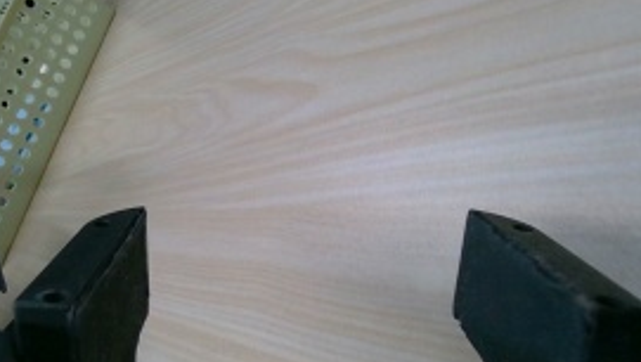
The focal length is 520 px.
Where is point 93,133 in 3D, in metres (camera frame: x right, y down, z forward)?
(-0.175, -0.037, 0.379)

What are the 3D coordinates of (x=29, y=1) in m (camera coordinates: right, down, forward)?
(-0.246, -0.153, 0.411)

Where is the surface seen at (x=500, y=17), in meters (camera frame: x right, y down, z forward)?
(0.053, -0.049, 0.166)

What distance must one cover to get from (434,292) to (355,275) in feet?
0.088

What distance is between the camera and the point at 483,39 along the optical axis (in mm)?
166

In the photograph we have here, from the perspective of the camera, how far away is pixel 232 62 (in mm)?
271

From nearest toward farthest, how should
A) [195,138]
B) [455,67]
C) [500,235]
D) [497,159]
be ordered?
[500,235] < [497,159] < [455,67] < [195,138]

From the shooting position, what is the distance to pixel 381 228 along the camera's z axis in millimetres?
160

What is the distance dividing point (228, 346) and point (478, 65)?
12.6 centimetres

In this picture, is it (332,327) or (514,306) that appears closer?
(514,306)

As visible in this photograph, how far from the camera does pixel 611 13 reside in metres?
0.143

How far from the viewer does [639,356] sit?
67mm

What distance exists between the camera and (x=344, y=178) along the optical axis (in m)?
0.180

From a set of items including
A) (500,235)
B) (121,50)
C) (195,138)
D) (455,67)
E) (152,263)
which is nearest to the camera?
(500,235)

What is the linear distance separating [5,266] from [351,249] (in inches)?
14.14

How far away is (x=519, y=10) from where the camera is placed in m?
0.162

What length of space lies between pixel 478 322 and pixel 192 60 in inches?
10.17

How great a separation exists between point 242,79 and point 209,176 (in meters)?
0.053

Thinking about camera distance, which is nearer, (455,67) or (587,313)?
(587,313)

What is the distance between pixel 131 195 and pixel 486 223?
0.241m

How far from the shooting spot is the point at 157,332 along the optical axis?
0.702 ft

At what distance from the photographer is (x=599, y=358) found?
0.219 feet

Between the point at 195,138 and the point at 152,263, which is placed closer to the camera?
the point at 152,263
